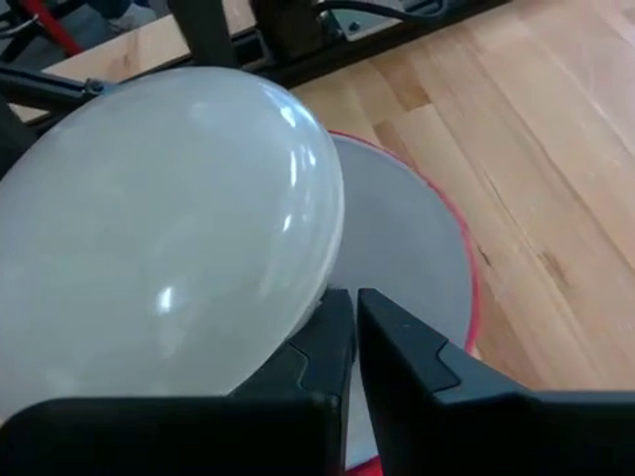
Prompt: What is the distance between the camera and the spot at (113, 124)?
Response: Roughly 11.3 cm.

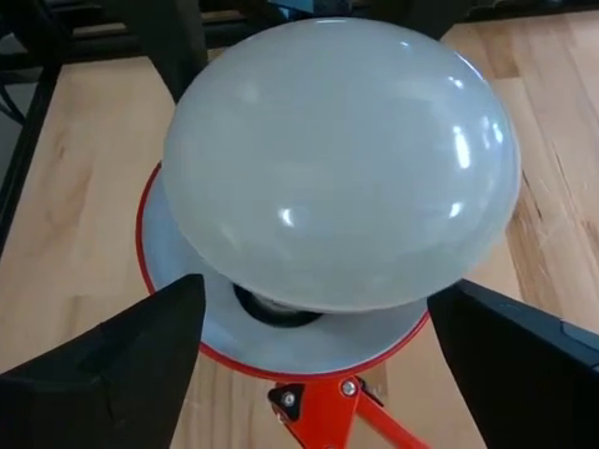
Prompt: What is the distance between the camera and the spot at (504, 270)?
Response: Roughly 27.6 cm.

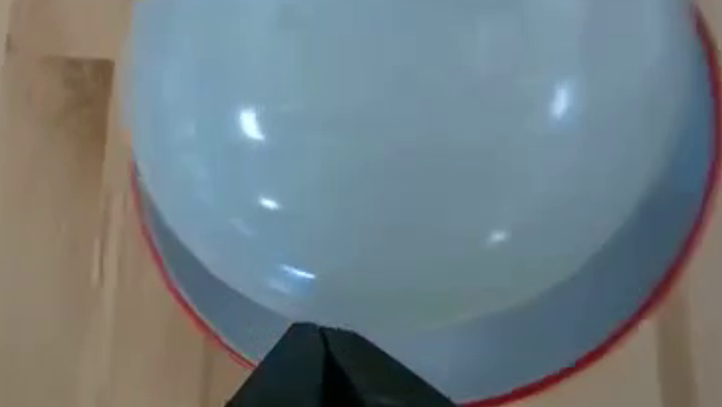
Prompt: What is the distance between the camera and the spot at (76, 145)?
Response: Roughly 24.9 cm.

